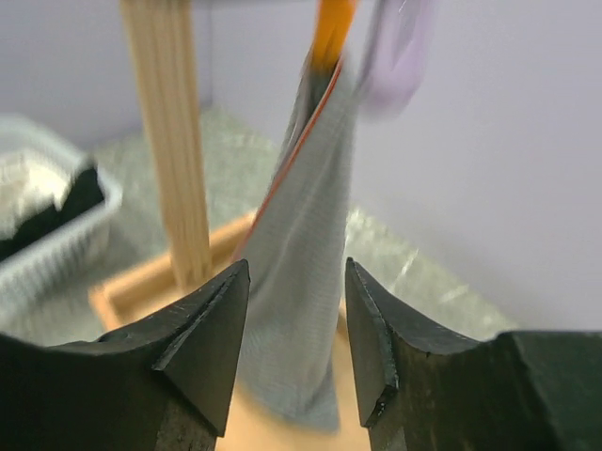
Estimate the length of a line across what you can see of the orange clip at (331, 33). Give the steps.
True span ≈ 1.4 cm
Endpoints: (315, 31), (346, 36)
Apparent span = √((346 − 315)² + (36 − 31)²) = 31 px
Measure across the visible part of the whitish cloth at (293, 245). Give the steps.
True span ≈ 7.2 cm
Endpoints: (245, 243), (343, 249)
Apparent span = √((343 − 245)² + (249 − 243)²) = 98 px
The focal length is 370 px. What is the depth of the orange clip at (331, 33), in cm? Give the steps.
Depth = focal length × true span ÷ apparent span = 370 × 1.4 ÷ 31 = 16.7 cm
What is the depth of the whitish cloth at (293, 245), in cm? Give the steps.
Depth = focal length × true span ÷ apparent span = 370 × 7.2 ÷ 98 = 27.2 cm
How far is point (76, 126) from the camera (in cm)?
63.6
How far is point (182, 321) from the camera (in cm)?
8.5
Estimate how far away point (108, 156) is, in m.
0.652
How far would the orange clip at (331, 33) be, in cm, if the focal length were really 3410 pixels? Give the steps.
Depth = focal length × true span ÷ apparent span = 3410 × 1.4 ÷ 31 = 154.0 cm
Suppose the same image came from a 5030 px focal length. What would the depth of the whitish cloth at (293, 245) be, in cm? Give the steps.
Depth = focal length × true span ÷ apparent span = 5030 × 7.2 ÷ 98 = 369.6 cm
